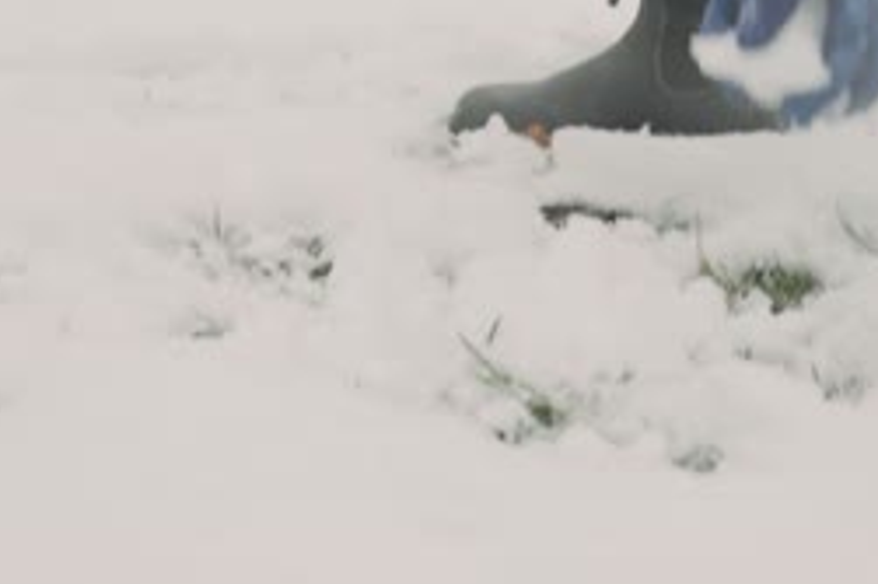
[INFO] range to the pair of boots near <627, 82>: 1.97 meters
[INFO] range to the spot at pixel <309, 424>: 1.40 meters
[INFO] range to the spot at pixel <15, 473>: 1.33 meters
[INFO] range to the spot at pixel <201, 442>: 1.38 meters
[INFO] range to the spot at pixel <603, 340>: 1.52 meters
[INFO] 3D distance between the pair of boots near <627, 82> and the spot at pixel <309, 424>: 0.64 meters
[INFO] line length the spot at pixel <201, 442> to the spot at pixel <603, 340>: 0.28 meters
